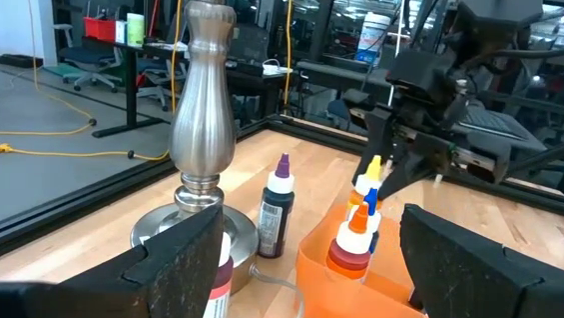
(1) Can you tell me which is farther away, the spot at pixel [481, 144] or the spot at pixel [48, 173]?
Solution: The spot at pixel [48, 173]
(2) What is the depth value of the spot at pixel [152, 22]? Roughly is fine.
Solution: 2.7 m
(3) Guess how far the spot at pixel [273, 15] is from the lens. Roughly is fine.
Solution: 3.0 m
(4) the depth at the spot at pixel [45, 149]? Roughly is fine.
Solution: 2.4 m
(5) Along the viewing direction, how far away is the spot at pixel [340, 140]? Roughly is fine.
Solution: 0.8 m
(6) Estimate how far the spot at pixel [265, 35] lies from the spot at pixel [152, 22] in the physical scene. Roughly is fine.
Solution: 1.0 m
(7) Please give distance of the spot at pixel [340, 140] from the spot at pixel [45, 149]. Roughly is fine.
Solution: 2.5 m
